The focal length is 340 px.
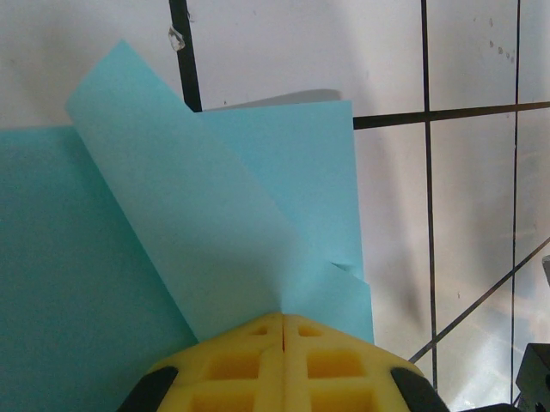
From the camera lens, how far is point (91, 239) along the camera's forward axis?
65mm

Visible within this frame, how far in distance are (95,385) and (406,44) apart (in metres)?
0.14

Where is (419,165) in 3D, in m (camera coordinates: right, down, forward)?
(0.058, -0.017, 0.134)

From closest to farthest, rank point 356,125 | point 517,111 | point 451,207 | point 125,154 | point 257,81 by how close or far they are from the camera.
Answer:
point 125,154 < point 257,81 < point 356,125 < point 451,207 < point 517,111

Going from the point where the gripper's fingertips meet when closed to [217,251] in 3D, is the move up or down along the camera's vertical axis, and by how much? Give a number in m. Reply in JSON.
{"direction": "up", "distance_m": 0.024}

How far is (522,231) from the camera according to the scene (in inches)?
8.52

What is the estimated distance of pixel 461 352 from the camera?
0.17m

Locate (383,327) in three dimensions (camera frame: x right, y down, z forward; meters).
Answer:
(0.042, 0.045, 0.128)

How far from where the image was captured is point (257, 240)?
0.08 metres

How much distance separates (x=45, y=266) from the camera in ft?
0.20

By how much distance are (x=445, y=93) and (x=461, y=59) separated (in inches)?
0.81

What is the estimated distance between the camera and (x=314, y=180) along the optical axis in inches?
3.90

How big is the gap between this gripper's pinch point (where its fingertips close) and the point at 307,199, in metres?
0.04

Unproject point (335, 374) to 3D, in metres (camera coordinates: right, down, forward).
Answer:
(0.014, 0.037, 0.074)

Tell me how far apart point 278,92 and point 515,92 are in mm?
172

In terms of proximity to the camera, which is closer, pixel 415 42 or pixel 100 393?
pixel 100 393

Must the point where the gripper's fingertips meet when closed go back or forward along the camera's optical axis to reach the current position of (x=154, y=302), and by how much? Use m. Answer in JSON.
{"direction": "back", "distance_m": 0.021}

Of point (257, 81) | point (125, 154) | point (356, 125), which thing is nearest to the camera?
point (125, 154)

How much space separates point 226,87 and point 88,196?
0.04 meters

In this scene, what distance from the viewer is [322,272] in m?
0.10

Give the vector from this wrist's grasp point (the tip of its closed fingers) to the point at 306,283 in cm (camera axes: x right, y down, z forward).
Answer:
(0.8, -1.3, 0.3)

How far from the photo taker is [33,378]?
0.06 meters

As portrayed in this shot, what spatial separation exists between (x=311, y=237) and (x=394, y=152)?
5.0 cm

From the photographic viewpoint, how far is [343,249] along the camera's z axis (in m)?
0.11

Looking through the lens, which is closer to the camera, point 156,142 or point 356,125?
point 156,142

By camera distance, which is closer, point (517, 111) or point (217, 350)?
point (217, 350)
